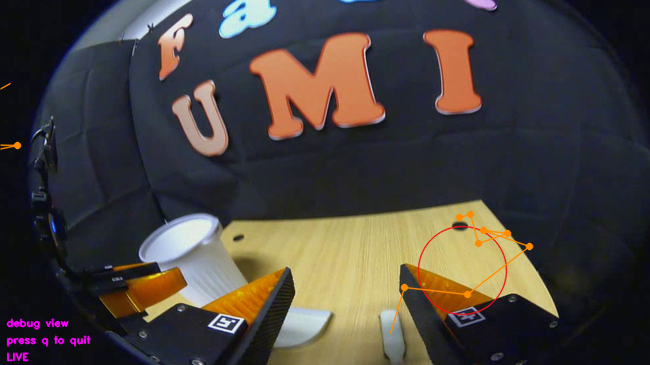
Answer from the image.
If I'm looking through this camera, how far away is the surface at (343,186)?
The surface at (343,186) sits about 20.2in away.
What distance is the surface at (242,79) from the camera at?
I'd estimate 15.6in.
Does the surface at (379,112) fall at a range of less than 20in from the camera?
yes
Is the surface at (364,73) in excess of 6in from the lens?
yes
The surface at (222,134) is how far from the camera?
18.9in or so.
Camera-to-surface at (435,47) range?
It's 11.3in away.
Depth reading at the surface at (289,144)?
18.5in, roughly.
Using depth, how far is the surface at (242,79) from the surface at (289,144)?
Close to 8.1in.
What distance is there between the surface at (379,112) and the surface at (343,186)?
Approximately 8.6in.
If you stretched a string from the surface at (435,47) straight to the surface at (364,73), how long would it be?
About 6.4in apart.
